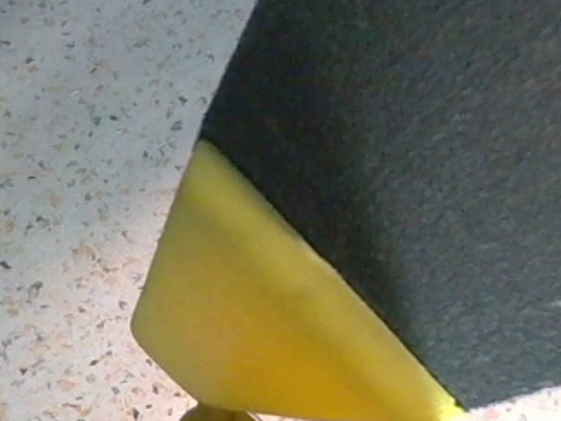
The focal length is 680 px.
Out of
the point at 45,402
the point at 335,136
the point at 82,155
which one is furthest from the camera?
the point at 82,155

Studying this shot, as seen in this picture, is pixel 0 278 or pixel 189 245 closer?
pixel 189 245

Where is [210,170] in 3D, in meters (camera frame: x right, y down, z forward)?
(-0.006, -0.004, 0.060)

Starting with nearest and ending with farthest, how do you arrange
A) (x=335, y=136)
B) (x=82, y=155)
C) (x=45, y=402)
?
(x=335, y=136), (x=45, y=402), (x=82, y=155)

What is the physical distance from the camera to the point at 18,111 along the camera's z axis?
21.5 centimetres

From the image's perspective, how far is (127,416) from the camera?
0.633ft

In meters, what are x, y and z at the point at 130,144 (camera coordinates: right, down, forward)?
(-0.050, -0.022, 0.220)

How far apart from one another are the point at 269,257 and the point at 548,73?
1.05 inches

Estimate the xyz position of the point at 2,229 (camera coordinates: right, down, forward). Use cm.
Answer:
(-8.6, 0.6, 20.2)

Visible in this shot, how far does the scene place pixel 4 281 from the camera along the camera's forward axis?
19.7 centimetres

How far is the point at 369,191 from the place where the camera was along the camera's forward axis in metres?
0.058

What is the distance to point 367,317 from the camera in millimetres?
62

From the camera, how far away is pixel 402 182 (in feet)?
0.187

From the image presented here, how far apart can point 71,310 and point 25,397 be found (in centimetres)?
2.8

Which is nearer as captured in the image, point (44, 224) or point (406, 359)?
point (406, 359)

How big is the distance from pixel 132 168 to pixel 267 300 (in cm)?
16.2

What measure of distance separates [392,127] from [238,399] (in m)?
0.043

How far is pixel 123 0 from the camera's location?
0.237 metres

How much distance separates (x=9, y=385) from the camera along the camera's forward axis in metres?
0.188

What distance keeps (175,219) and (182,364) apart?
0.028 m

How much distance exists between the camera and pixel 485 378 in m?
0.062

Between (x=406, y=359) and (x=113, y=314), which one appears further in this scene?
(x=113, y=314)

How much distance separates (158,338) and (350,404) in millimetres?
29
